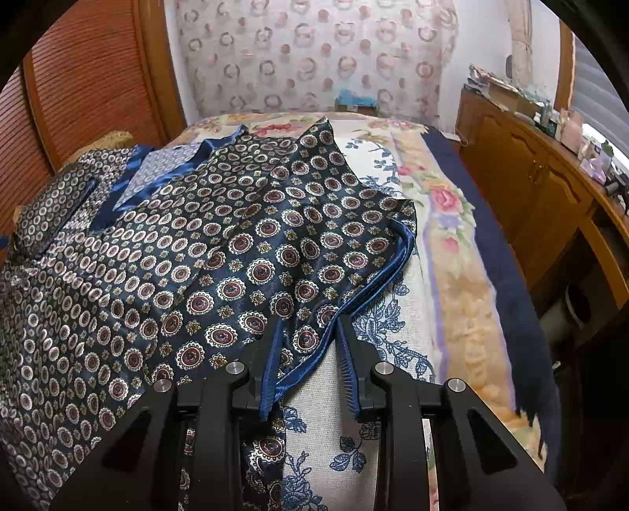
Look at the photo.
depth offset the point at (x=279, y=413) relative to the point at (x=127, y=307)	-1.6 inches
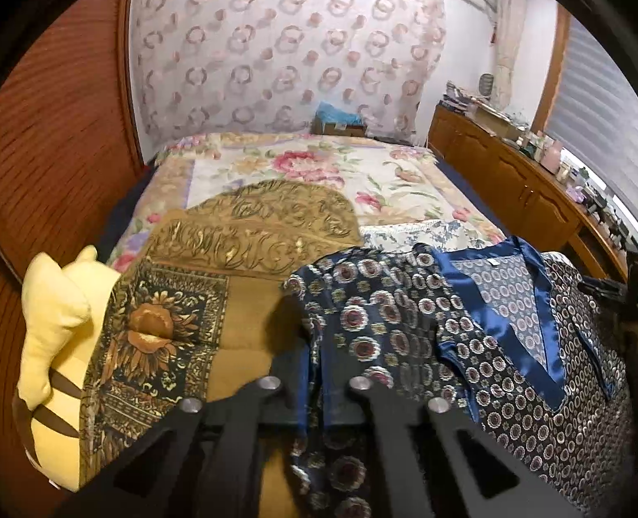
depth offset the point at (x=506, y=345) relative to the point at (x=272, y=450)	4.2 inches
